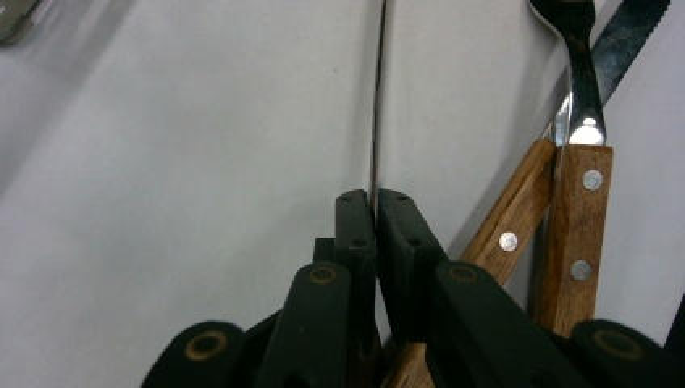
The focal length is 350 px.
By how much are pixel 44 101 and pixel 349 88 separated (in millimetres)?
104

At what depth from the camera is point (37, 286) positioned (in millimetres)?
113

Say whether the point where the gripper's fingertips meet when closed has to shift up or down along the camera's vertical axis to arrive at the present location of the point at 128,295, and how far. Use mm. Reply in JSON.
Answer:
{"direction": "down", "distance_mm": 25}

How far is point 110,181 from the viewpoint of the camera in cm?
11.7

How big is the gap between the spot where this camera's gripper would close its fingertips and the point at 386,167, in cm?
1.9

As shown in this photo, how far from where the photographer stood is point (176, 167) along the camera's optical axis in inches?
4.65

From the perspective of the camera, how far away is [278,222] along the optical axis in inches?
4.63

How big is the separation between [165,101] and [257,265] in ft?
0.213

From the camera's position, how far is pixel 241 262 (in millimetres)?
116

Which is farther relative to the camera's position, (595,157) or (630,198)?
(630,198)

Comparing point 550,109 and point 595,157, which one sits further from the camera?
point 550,109

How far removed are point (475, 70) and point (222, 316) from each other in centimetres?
12.1

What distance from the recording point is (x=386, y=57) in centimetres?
12.4

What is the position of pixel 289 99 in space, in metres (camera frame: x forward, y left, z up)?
(0.122, 0.018, 0.033)

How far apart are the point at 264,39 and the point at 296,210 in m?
0.062

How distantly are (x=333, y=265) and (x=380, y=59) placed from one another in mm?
83

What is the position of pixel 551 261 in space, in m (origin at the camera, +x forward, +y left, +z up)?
(0.106, -0.063, -0.020)

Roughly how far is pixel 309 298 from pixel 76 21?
132 mm

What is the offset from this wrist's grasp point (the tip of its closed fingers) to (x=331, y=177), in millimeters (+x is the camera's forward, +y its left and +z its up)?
(6, 13, 13)

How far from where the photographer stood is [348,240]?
0.075m

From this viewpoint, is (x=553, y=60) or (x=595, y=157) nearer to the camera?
(x=595, y=157)

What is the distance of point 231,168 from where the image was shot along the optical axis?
119 mm

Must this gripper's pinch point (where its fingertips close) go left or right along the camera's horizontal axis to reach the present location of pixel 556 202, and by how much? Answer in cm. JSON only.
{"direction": "right", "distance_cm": 5.5}

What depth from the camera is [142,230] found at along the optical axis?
0.116 m

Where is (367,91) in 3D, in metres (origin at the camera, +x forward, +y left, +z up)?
(0.123, -0.009, 0.036)
